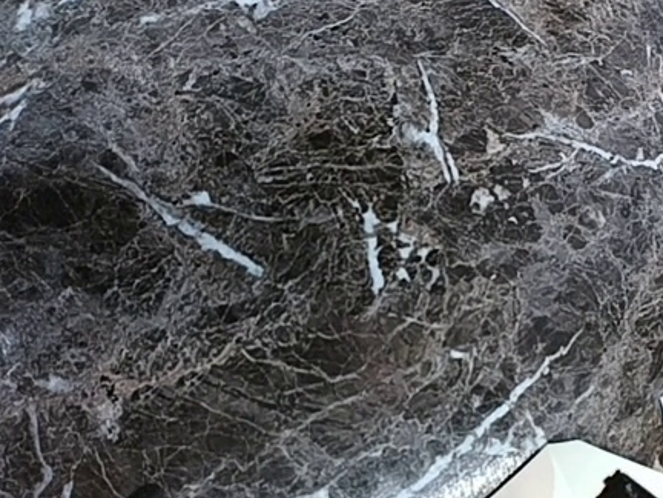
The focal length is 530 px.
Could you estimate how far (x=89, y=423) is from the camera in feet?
0.62

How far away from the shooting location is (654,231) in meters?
0.32

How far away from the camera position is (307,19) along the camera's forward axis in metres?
0.25

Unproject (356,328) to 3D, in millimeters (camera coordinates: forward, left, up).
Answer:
(235, -11, -35)

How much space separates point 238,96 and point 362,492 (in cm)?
19.0

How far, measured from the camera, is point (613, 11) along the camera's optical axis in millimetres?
350

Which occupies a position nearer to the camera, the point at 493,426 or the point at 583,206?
the point at 493,426

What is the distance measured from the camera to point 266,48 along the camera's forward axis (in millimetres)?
244

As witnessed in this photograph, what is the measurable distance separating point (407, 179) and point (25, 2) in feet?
0.69

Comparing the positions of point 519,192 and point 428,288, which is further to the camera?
point 519,192

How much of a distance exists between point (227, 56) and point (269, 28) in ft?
0.09

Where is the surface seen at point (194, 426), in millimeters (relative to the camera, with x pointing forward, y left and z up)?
(204, 57, -73)

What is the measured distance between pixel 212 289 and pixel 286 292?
0.105 feet

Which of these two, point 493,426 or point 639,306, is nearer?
point 493,426

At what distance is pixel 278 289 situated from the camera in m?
0.23

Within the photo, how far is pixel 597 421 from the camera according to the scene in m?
0.27

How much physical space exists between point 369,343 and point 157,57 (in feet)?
0.54

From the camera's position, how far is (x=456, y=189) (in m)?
0.27

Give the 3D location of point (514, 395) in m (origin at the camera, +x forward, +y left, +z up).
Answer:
(0.256, -0.095, -0.077)

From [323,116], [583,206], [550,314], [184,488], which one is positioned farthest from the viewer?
[583,206]

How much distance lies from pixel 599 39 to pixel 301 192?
0.27 metres

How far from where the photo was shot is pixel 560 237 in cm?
28.5

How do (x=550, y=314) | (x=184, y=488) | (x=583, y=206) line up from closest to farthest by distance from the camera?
(x=184, y=488) → (x=550, y=314) → (x=583, y=206)
